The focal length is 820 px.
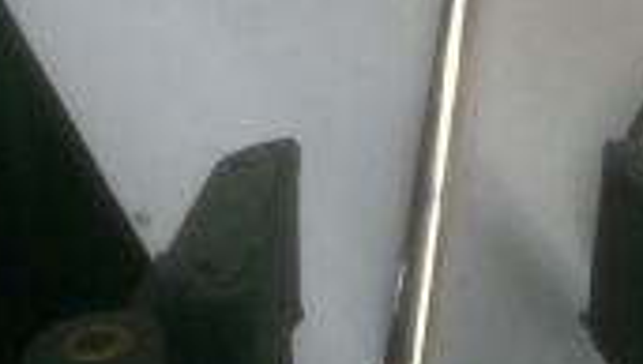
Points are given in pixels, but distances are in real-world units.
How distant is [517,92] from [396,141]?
22 millimetres

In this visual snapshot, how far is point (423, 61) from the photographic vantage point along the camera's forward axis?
0.14 meters

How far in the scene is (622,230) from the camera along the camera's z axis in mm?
89

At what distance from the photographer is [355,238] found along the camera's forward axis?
5.24 inches

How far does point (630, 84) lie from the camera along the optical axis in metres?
0.13

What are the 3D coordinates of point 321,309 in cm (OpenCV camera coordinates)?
(0.0, 2.0, 13.1)

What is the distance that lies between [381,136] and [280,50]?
0.02 meters

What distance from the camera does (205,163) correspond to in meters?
0.14

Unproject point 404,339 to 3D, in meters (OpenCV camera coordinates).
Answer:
(0.013, 0.024, 0.127)

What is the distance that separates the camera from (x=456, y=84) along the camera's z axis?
0.14 meters

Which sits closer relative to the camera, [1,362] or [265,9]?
[265,9]

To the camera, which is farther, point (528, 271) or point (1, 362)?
point (1, 362)

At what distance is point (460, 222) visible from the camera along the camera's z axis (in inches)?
5.14

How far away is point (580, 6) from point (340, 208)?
5.4 cm

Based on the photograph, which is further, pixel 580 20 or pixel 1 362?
pixel 1 362

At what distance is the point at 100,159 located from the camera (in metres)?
0.14

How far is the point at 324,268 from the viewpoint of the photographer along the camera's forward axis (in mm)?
133

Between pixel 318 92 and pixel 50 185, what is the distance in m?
0.08

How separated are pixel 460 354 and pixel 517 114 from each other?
4.0 cm

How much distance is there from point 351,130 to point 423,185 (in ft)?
0.05

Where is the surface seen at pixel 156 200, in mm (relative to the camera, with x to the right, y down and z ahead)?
(-28, 3, 140)
